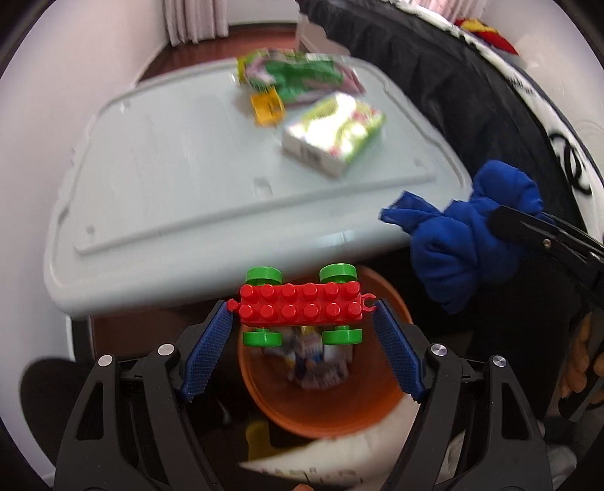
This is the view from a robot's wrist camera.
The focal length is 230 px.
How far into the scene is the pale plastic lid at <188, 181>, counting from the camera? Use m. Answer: around 0.237 metres
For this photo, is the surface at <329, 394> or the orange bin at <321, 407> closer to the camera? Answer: the orange bin at <321, 407>
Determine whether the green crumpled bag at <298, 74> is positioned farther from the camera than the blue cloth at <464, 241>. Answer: yes
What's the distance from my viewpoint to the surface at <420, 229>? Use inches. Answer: around 5.0 inches
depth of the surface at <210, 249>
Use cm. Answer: around 20.9 centimetres
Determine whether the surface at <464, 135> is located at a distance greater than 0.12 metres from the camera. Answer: yes
